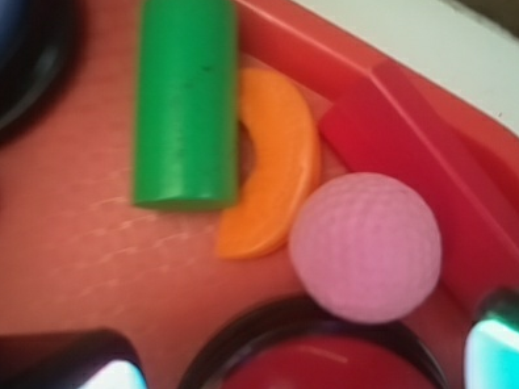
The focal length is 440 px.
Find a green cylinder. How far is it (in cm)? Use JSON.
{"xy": [187, 129], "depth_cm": 11.6}
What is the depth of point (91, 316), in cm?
13.3
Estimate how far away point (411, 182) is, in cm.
12.9
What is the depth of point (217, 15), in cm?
12.4
